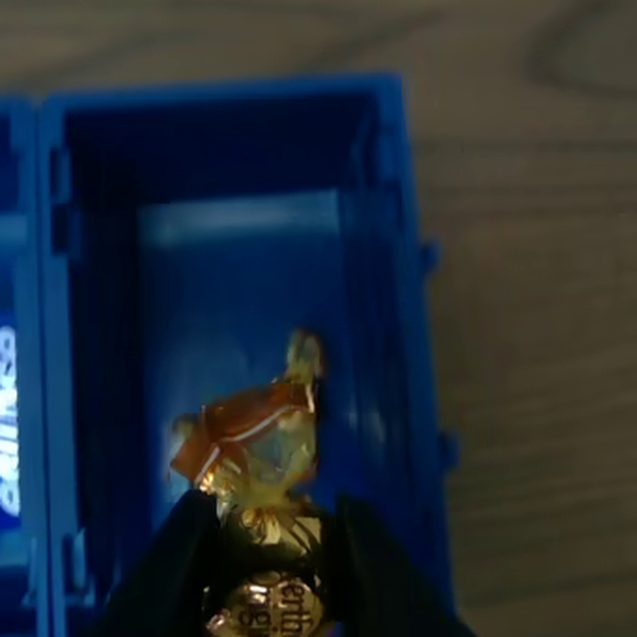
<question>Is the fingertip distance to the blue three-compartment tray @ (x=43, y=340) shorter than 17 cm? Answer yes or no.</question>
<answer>yes</answer>
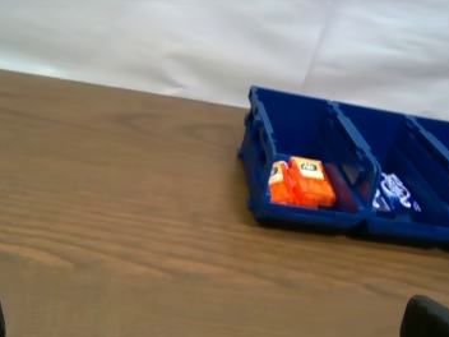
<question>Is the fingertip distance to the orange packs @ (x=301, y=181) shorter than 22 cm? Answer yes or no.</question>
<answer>no</answer>
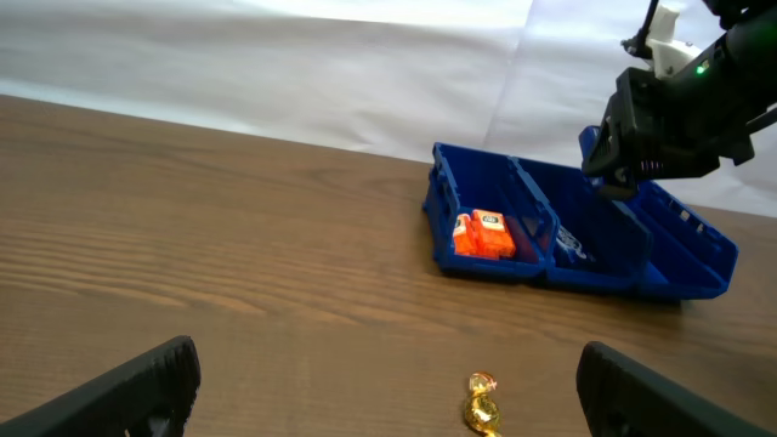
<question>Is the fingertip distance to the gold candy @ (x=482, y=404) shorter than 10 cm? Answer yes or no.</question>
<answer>no</answer>
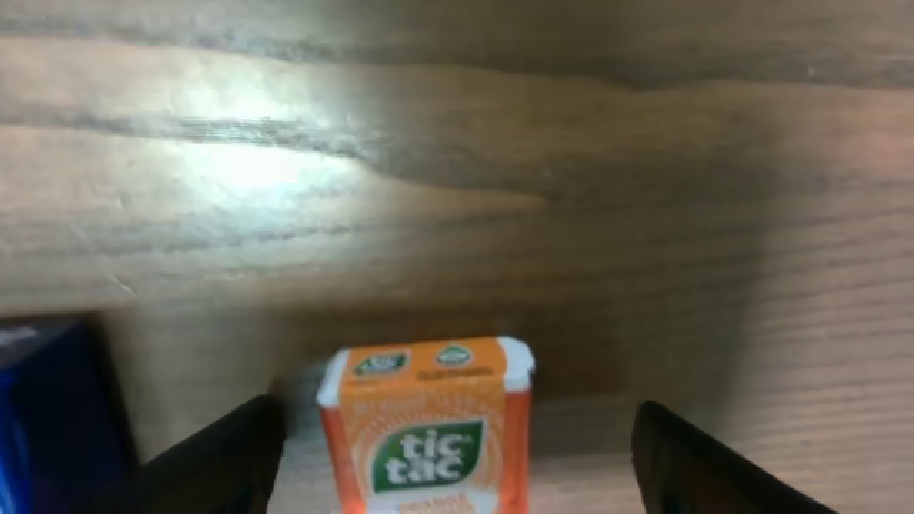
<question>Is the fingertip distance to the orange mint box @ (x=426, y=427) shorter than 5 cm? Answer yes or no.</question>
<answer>yes</answer>
